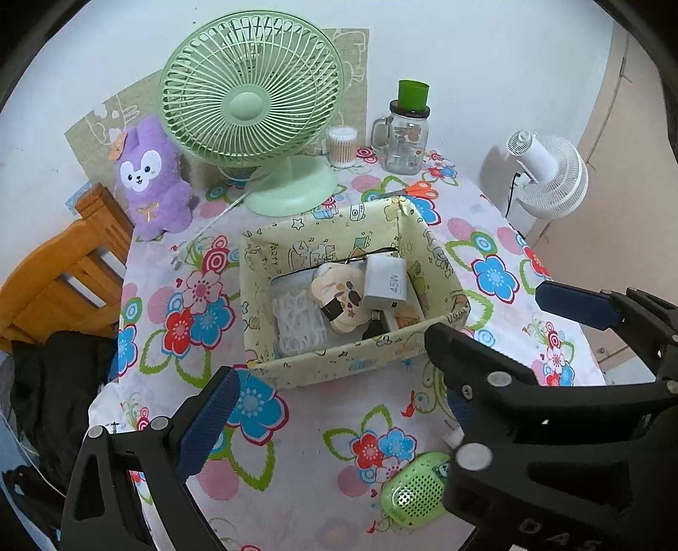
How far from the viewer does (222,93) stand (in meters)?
0.18

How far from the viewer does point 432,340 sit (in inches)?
3.98

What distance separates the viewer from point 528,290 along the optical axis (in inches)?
13.18

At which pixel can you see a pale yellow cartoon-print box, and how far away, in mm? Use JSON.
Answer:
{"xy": [339, 365], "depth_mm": 219}

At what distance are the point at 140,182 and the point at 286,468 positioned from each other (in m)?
0.48

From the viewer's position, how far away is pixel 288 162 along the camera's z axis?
401 millimetres

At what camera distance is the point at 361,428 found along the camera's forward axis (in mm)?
257

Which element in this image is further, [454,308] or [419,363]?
[419,363]

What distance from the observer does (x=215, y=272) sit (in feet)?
1.19

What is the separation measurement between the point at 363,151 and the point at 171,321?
0.51m

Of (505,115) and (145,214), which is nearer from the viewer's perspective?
(145,214)

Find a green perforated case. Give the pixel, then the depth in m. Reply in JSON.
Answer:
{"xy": [413, 492], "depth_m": 0.209}

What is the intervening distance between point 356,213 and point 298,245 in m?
0.07

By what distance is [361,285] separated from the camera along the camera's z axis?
0.31m

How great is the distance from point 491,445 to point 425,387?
253 millimetres

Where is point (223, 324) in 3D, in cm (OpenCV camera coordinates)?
(-15.6, 3.8, 31.9)

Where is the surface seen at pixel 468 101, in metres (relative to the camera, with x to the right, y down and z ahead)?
(0.334, -0.515, 0.483)

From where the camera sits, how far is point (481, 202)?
0.43 meters
